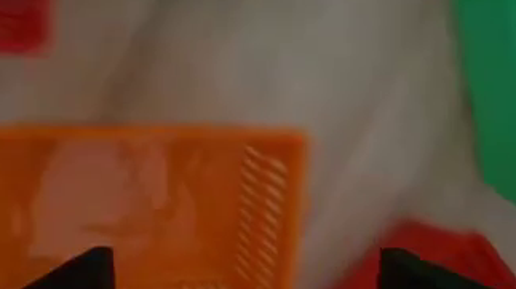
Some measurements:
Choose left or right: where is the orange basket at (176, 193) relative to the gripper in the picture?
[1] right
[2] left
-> 2
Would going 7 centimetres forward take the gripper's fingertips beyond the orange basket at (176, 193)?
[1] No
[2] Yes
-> 1
